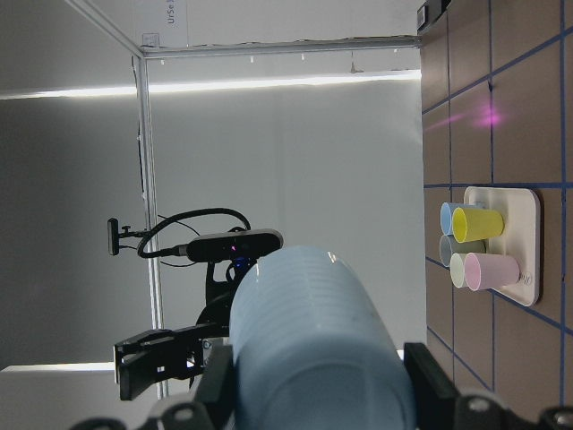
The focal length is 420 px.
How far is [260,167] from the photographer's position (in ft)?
8.267

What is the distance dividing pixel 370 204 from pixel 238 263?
218.6cm

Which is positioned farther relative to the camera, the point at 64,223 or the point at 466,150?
the point at 64,223

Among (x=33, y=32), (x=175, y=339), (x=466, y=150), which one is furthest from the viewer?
(x=33, y=32)

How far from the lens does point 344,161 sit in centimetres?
249.6

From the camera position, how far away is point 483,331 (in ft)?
3.250

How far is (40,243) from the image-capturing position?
8.447 ft

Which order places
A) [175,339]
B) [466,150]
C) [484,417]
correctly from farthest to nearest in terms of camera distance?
[466,150] → [175,339] → [484,417]

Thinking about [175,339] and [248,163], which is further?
[248,163]

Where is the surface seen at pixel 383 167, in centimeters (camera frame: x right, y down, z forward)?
(56.9, -28.7, 248.9)

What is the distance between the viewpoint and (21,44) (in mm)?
2495

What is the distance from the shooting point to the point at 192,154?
2.535 meters

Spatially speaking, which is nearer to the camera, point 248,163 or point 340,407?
point 340,407

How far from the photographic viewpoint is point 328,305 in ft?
0.451

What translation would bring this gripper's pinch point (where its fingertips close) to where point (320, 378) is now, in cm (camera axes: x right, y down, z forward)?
(-0.3, -1.2, -4.3)

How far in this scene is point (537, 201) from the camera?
0.743 meters

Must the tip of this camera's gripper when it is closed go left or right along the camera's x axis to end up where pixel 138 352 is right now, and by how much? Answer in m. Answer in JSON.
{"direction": "left", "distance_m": 0.136}

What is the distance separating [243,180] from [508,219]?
184.3 cm

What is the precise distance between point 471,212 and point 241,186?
178.8 centimetres

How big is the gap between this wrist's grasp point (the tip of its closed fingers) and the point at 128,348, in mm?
247

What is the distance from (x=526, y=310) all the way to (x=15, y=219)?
2.789 m

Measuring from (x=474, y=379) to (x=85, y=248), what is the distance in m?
2.297

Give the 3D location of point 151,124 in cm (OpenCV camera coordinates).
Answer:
(-45.1, -30.0, 137.5)

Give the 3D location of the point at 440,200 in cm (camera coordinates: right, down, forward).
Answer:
(45.4, -4.4, 124.1)

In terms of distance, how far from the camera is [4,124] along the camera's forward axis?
8.324 ft

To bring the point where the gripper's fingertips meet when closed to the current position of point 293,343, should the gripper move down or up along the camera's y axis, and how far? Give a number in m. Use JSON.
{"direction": "up", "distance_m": 0.020}

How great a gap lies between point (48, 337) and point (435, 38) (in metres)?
2.710
